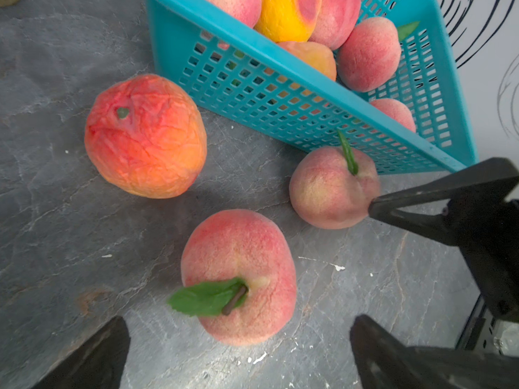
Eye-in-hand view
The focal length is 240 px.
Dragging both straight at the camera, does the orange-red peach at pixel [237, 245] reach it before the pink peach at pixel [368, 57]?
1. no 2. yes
2.
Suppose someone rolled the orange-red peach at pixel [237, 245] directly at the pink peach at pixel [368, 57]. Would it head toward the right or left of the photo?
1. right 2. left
1.
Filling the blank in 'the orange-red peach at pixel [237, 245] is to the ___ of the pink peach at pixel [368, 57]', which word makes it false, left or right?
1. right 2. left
1.
